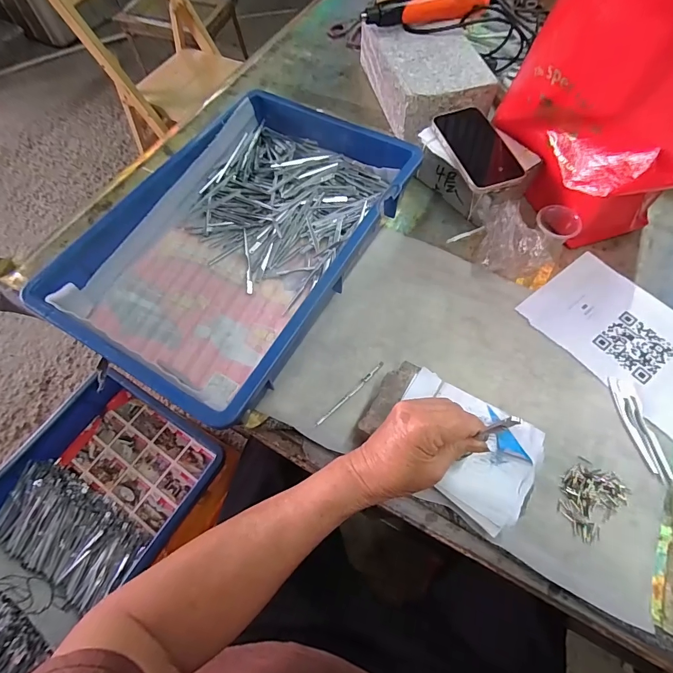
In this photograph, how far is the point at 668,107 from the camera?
337 millimetres

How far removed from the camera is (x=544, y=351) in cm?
43.7

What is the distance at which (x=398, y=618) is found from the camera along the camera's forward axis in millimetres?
374

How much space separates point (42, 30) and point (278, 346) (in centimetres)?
176.6

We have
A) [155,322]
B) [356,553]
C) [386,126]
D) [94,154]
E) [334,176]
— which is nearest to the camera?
[155,322]

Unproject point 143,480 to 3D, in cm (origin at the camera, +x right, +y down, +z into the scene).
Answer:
(-32.3, 24.2, 62.7)

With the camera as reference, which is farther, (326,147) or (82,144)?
(82,144)

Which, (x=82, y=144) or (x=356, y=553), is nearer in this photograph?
(x=356, y=553)

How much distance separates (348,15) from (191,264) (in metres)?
0.61

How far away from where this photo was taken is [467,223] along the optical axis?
526 millimetres

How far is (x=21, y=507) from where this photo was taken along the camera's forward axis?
1.847 ft

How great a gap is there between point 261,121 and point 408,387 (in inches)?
17.84

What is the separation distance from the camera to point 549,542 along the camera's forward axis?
0.35m

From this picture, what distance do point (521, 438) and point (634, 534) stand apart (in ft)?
0.46

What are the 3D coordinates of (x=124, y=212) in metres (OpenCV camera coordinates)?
(-0.264, -0.154, 0.465)

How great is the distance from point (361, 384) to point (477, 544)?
0.19m

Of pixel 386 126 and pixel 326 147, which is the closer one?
pixel 326 147

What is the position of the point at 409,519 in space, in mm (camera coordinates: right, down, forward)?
(74, 186, 380)

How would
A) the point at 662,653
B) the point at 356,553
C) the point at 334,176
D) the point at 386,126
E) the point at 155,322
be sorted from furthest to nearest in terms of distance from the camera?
the point at 356,553, the point at 386,126, the point at 334,176, the point at 155,322, the point at 662,653

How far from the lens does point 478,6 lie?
582 mm

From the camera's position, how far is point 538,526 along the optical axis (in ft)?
1.17

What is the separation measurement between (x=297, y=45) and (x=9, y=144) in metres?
1.08

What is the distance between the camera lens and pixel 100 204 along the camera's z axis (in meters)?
0.55
